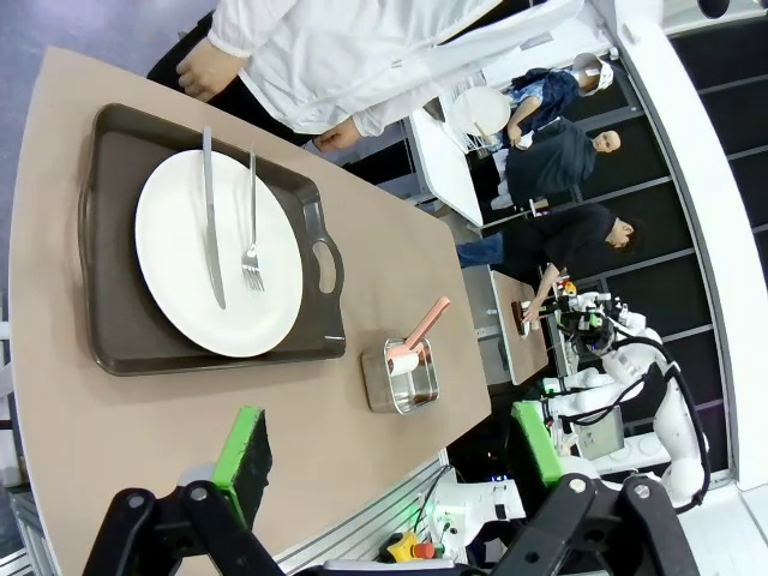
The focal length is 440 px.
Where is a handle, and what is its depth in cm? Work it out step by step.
Pixel: (444, 303)
Edge pixels: (406, 347), (446, 298)
Span in pixels = sqrt((446 - 406)^2 + (347 - 298)^2) = 63 px
Real span: about 11.0 cm
Depth = focal length * real span / span in pixels = 440 * 11.0 / 63 = 76.8 cm
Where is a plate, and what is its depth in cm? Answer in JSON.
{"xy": [257, 318], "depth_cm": 51.1}
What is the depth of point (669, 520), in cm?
8.7
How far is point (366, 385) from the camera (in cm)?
69.9
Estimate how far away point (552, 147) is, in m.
2.732
